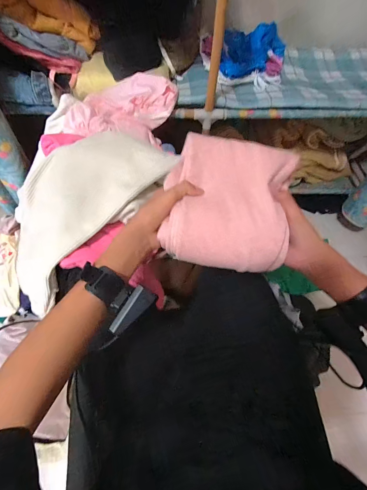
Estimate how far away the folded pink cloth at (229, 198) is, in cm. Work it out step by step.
Edge pixels: (159, 229), (288, 250)
Actual size ≈ 18.6 cm
Size in pixels = √((288 - 159)² + (250 - 229)²) = 131 px
Focal length ≈ 250 px
Distance = focal length × actual size / size in pixels = 250 × 18.6 / 131 = 35.5 cm
